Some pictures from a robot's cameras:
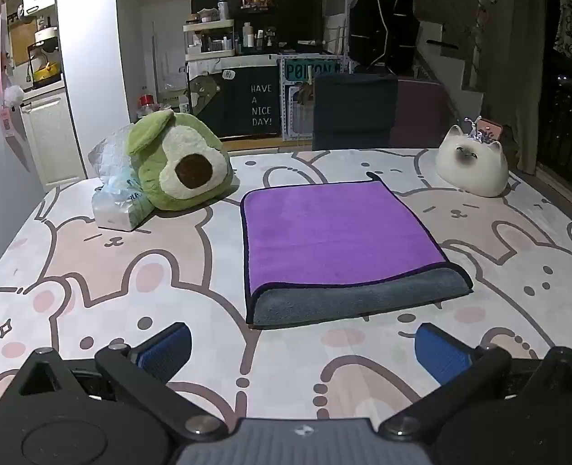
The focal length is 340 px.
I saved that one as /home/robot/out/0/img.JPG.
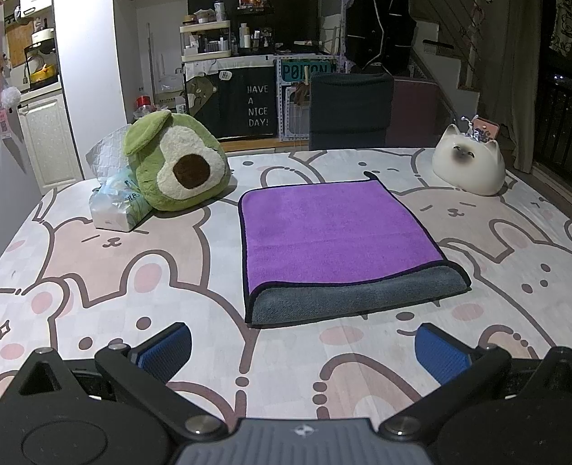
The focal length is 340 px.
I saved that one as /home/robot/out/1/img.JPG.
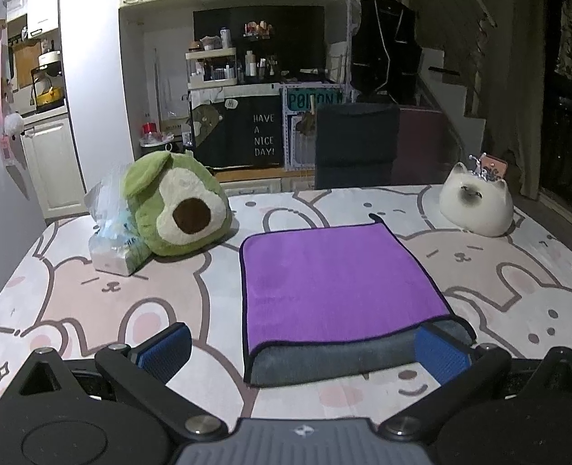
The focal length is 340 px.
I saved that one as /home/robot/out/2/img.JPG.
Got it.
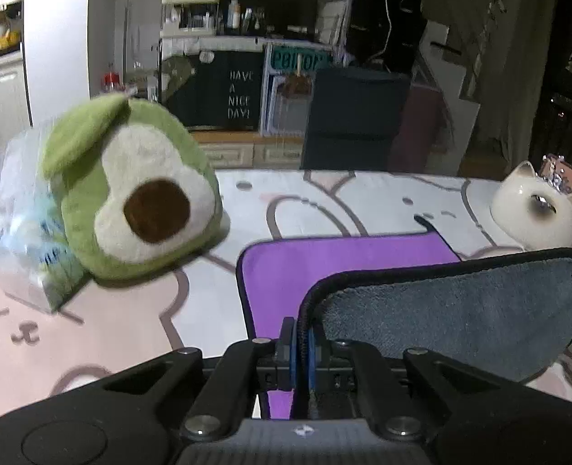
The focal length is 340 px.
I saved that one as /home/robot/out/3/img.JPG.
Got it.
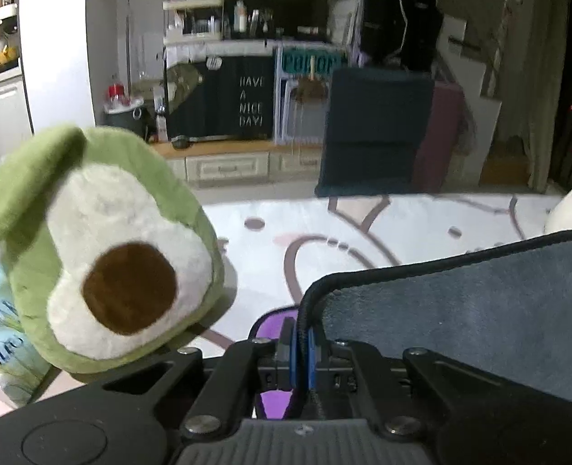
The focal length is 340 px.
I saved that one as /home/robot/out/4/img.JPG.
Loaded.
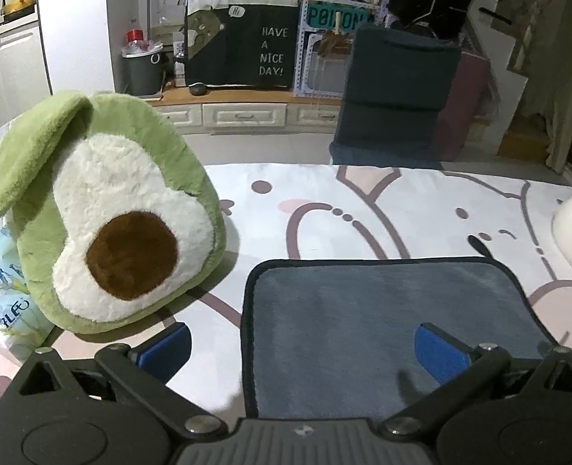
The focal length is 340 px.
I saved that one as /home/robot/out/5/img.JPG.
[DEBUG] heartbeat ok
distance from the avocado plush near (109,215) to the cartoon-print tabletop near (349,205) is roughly 26.6 centimetres
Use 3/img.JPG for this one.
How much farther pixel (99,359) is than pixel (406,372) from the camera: 15.9 centimetres.
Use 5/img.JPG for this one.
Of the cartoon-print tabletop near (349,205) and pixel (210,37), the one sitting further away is pixel (210,37).
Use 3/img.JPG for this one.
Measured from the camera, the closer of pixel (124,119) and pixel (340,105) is pixel (124,119).
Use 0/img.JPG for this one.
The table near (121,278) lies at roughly 45.3 centimetres from the camera.
